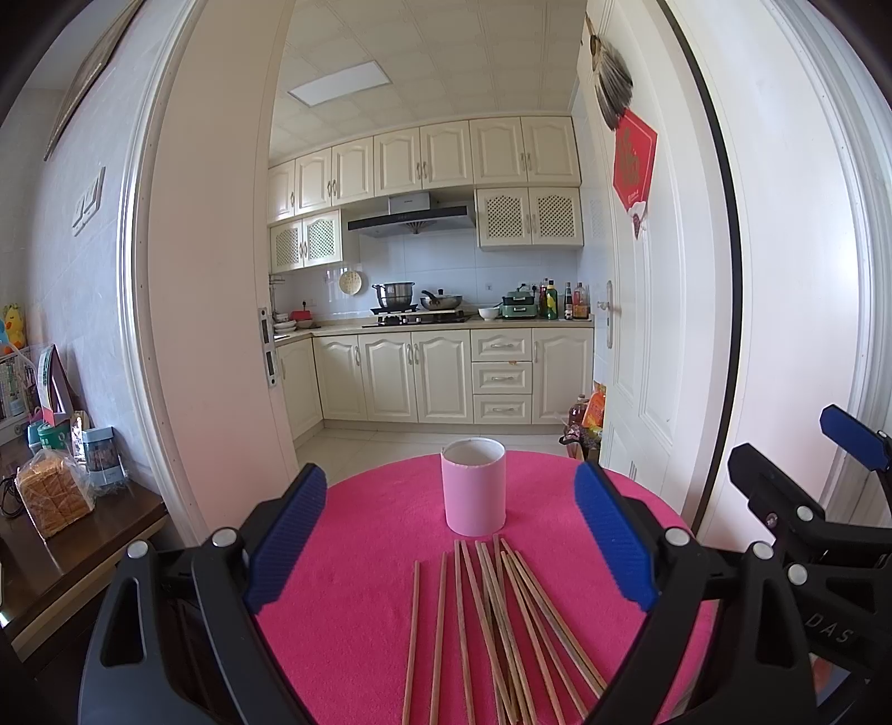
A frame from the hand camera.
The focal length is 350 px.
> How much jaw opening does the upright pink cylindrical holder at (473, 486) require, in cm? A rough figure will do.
~8 cm.
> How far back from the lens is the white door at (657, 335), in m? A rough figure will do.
~0.79 m.
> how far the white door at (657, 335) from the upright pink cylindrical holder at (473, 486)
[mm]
~706 mm.
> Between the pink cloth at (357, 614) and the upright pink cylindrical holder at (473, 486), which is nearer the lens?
The pink cloth.
